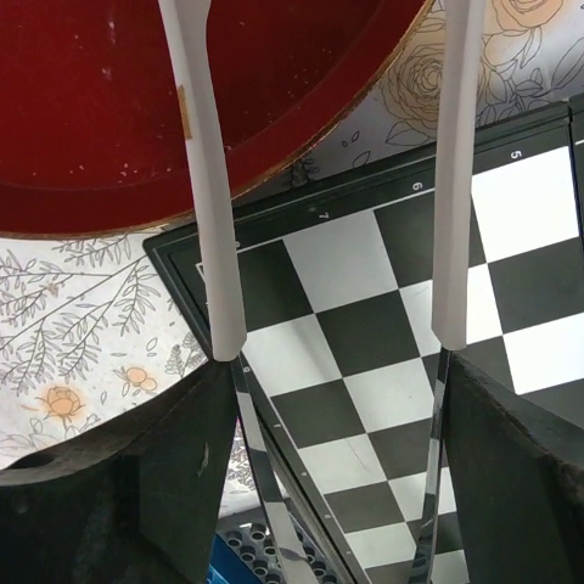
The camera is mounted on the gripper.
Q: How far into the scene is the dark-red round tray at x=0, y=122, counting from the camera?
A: 0.190 m.
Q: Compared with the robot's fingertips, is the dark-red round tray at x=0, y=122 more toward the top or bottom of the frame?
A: Top.
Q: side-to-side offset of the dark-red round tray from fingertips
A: Left by 0.123 m.
